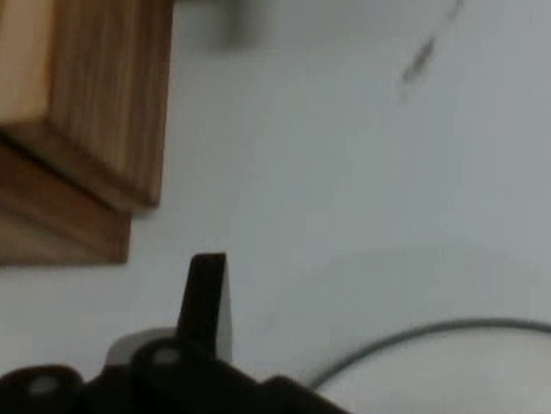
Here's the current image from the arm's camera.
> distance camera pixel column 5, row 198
25.2 cm
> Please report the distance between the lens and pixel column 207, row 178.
34.5 cm
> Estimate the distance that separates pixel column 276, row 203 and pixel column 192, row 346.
20.3 cm
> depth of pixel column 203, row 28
36.0 cm
